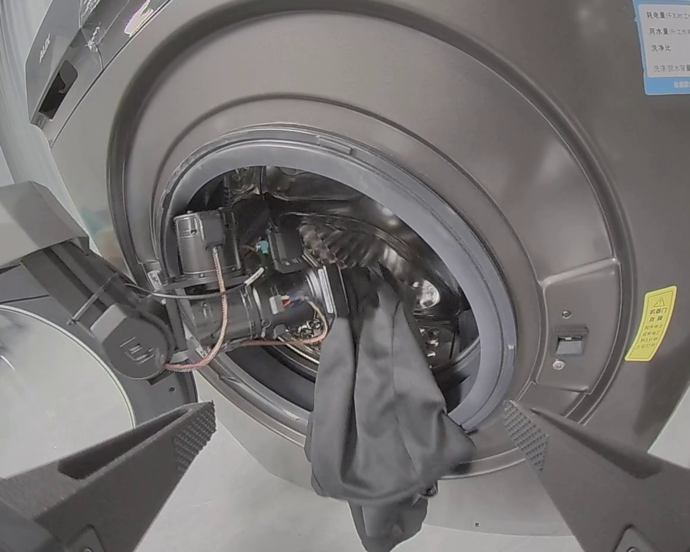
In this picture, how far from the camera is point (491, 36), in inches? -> 3.6 inches.
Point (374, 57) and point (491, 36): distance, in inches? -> 2.0 inches.
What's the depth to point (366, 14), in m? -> 0.104 metres.
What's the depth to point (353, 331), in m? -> 0.289 metres.
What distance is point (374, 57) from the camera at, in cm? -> 11.7 centimetres.
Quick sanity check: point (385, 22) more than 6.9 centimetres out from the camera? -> Yes.
